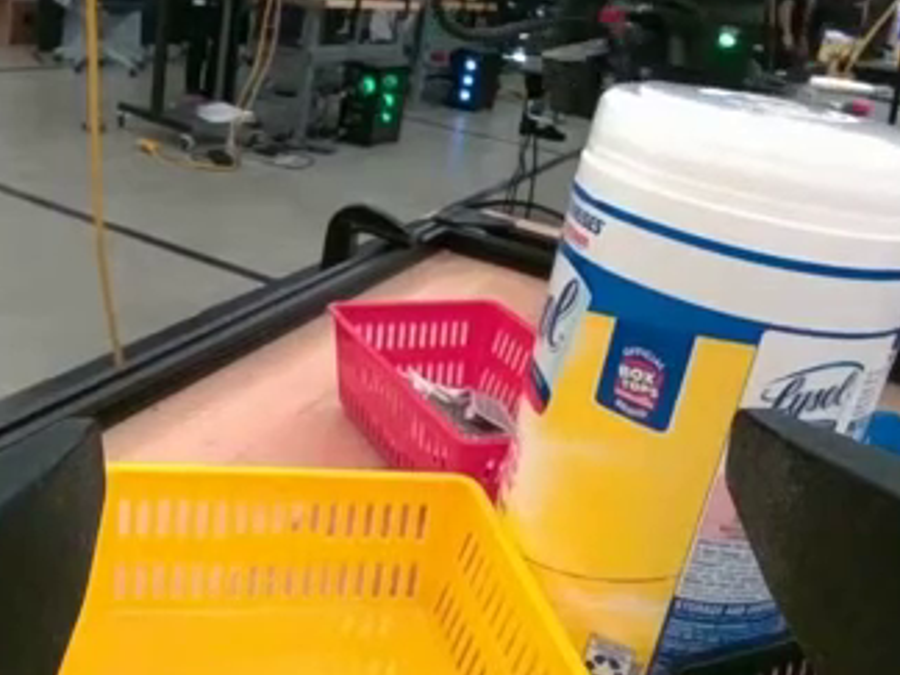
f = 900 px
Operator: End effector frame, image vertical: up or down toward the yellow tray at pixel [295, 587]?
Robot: Down
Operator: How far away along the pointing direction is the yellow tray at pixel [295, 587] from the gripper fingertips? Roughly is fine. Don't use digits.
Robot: One hundred eighty-nine millimetres
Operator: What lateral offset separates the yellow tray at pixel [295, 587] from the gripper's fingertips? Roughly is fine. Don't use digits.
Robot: Left by twenty-three millimetres
